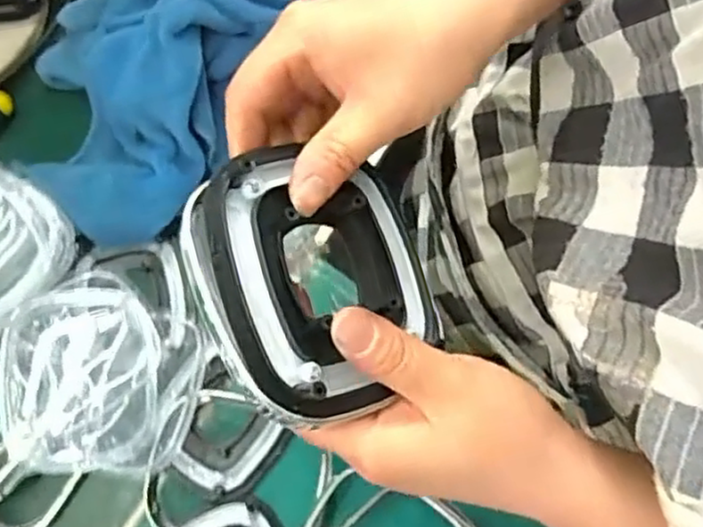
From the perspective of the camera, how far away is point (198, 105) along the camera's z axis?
0.523m

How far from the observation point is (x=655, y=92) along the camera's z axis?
270mm

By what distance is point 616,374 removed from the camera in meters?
0.271

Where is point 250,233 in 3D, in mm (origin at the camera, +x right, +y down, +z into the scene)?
(-41, -12, 285)

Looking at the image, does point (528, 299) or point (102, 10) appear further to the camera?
point (102, 10)

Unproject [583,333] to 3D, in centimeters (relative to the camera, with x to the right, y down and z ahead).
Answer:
(8.8, 2.6, 28.9)

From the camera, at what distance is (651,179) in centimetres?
28.6

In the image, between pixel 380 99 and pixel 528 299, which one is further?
pixel 528 299

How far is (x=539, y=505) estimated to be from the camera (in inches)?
11.75

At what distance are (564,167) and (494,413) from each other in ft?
0.397

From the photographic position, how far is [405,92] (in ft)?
0.941

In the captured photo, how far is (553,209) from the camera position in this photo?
33.8 centimetres

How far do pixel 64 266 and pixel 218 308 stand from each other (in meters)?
0.230

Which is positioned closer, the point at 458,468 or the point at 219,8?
the point at 458,468

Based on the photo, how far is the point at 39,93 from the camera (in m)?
0.565

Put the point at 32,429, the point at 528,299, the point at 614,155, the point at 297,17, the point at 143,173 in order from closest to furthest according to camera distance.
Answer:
the point at 297,17
the point at 614,155
the point at 528,299
the point at 32,429
the point at 143,173

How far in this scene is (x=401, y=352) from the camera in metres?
0.279

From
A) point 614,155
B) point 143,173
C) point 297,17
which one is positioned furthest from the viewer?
point 143,173

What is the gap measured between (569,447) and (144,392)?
0.961ft

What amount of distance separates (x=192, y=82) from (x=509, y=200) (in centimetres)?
25.4

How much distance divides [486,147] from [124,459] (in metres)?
0.294

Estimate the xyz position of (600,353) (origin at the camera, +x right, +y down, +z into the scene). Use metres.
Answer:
(0.091, 0.033, 0.280)

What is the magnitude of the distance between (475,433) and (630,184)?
118 mm
